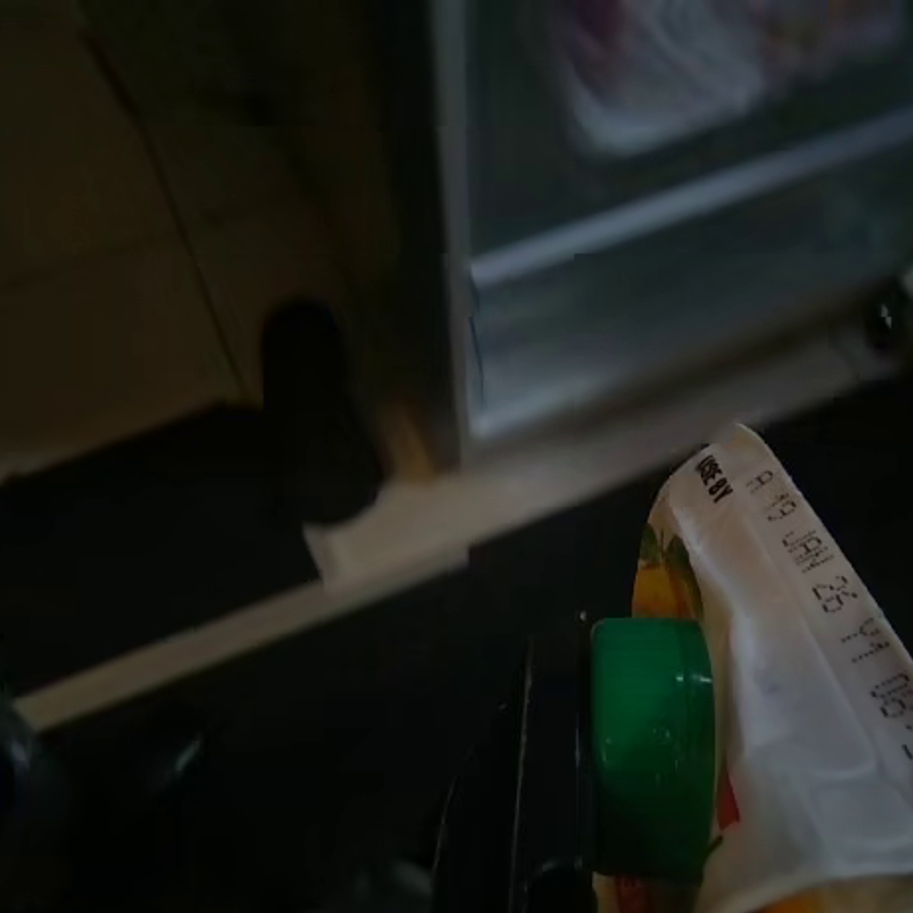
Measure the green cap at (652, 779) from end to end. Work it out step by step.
Actual size ≈ 2.7 cm
Edges: (652, 618), (652, 878)
Size in the image = 878 - 618 = 260 px
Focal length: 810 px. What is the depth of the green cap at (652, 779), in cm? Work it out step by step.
Depth = focal length * actual size / size in the image = 810 * 2.7 / 260 = 8.4 cm
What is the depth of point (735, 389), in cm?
81.0
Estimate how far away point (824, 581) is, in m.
0.08
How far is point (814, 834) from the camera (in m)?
0.07
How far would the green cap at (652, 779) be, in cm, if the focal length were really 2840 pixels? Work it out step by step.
Depth = focal length * actual size / size in the image = 2840 * 2.7 / 260 = 29.5 cm
